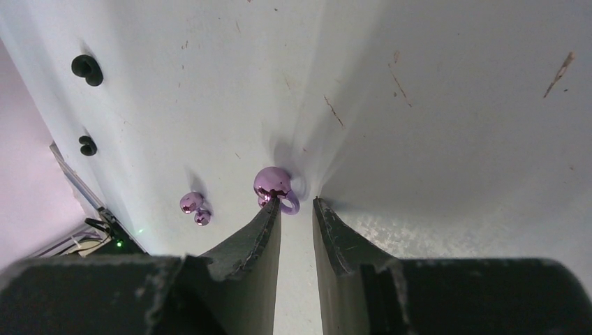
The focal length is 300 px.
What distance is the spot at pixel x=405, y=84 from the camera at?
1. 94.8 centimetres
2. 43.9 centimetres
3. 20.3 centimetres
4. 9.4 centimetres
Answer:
4
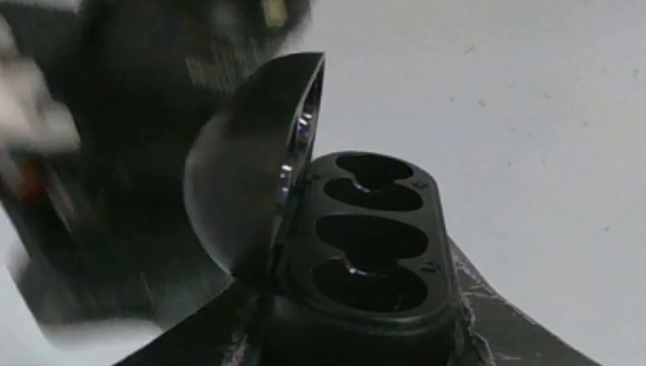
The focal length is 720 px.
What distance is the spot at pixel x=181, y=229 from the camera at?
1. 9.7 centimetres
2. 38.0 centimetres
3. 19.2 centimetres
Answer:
3
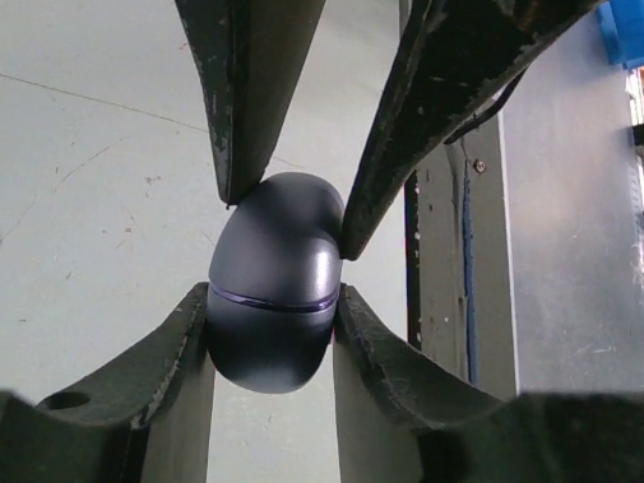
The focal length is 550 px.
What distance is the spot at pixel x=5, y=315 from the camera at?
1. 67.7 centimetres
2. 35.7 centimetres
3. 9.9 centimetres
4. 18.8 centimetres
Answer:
4
